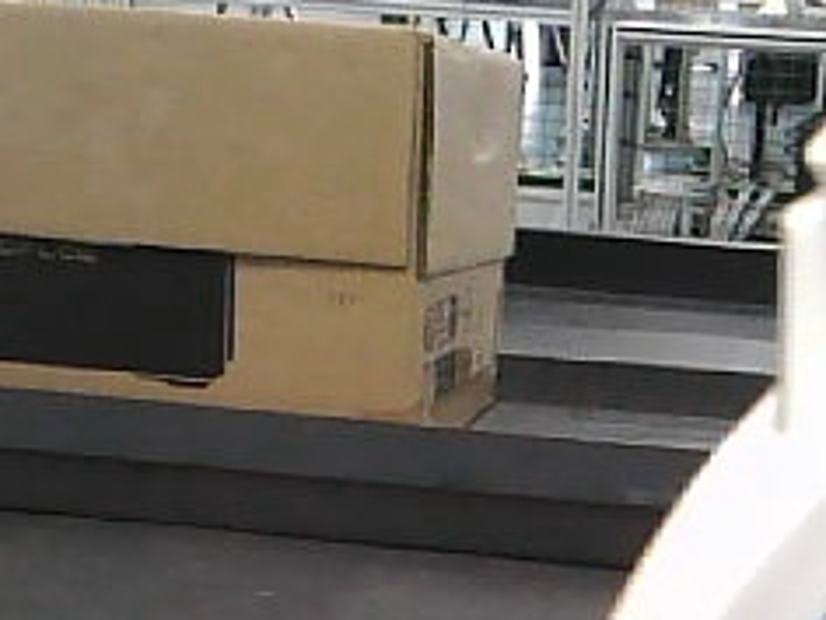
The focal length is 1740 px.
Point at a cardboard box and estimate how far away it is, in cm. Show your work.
Position in the image: (211, 211)
Opposite edges: (56, 388), (82, 7)
Size in pixels = √((82 - 56)² + (388 - 7)²) = 382 px
Real size ≈ 21.2 cm
Distance from the camera = focal length × real size / size in pixels = 1740 × 21.2 / 382 = 96.6 cm
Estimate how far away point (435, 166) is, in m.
0.955
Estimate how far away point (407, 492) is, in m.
0.964
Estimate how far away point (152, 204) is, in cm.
95.8
